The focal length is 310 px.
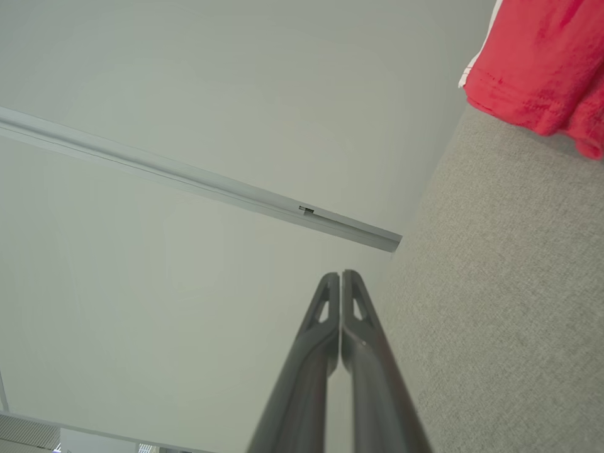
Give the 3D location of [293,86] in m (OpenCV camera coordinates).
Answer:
(-0.016, -0.283, 0.657)

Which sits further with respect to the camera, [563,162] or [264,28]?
[264,28]

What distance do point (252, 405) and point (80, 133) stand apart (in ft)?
2.947

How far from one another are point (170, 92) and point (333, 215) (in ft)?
1.400

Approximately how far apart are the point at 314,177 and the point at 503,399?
603 millimetres

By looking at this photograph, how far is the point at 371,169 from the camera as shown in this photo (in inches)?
27.64

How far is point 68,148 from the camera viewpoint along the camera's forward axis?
2.435 feet

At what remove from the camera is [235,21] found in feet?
2.055

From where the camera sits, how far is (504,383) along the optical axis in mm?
166

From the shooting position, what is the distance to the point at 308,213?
76.5 cm

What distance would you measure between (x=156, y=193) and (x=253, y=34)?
16.02 inches

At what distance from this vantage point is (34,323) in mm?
938

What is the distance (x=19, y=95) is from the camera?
70.6cm

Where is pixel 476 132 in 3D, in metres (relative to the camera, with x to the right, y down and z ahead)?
(0.184, -0.100, 0.317)

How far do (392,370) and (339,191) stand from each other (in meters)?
0.677

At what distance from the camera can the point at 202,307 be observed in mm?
881

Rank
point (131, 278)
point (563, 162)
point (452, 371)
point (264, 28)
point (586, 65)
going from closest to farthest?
point (586, 65), point (563, 162), point (452, 371), point (264, 28), point (131, 278)

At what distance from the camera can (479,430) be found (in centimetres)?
17.1

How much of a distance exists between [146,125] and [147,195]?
161mm

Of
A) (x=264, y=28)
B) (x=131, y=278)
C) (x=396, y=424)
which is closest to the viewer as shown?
(x=396, y=424)

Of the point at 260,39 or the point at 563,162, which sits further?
the point at 260,39

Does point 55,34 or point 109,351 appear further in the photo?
point 109,351

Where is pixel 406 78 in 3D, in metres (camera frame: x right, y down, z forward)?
(0.211, -0.300, 0.631)
